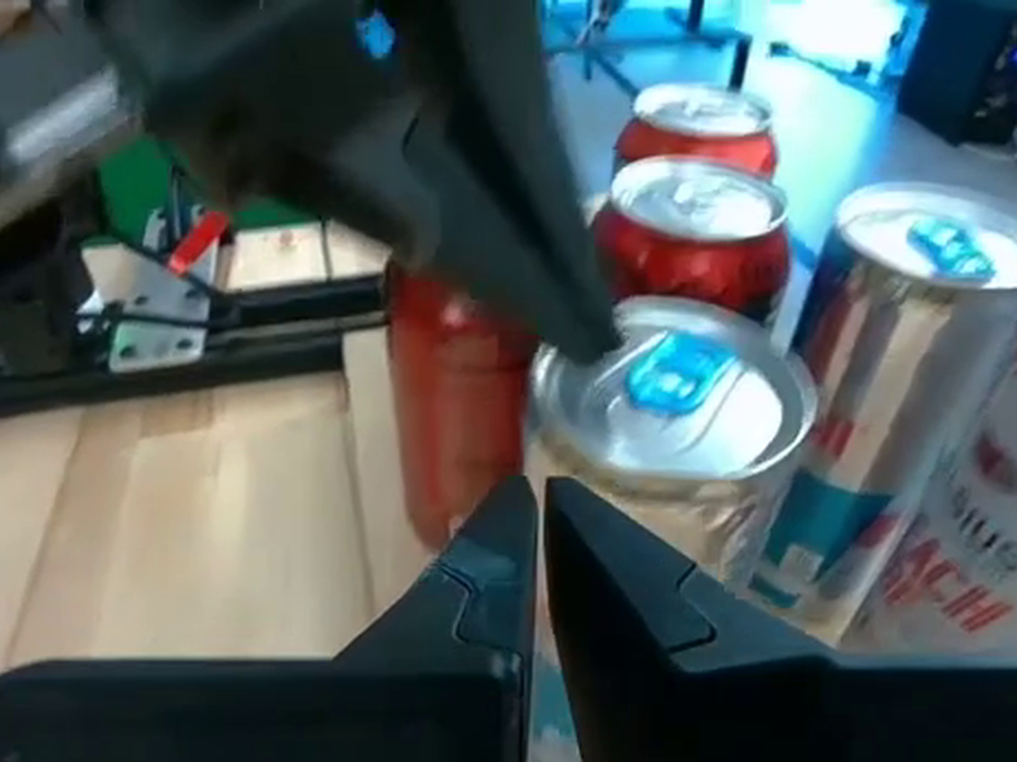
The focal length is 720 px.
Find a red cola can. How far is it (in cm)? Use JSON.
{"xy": [461, 351], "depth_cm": 19.4}
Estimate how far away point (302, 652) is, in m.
0.285
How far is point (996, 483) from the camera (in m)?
0.144
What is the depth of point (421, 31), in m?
0.117
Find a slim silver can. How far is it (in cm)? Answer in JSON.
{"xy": [936, 267], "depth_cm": 16.7}
